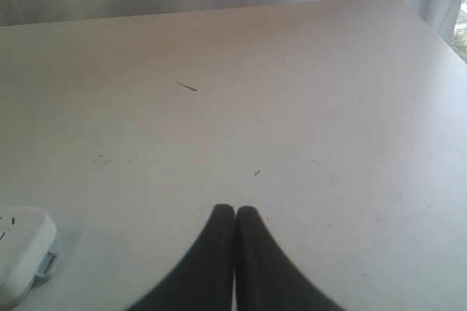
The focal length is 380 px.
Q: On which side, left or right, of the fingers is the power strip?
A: Left
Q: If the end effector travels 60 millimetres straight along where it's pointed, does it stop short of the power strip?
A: Yes
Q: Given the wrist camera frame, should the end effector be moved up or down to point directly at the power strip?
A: Down
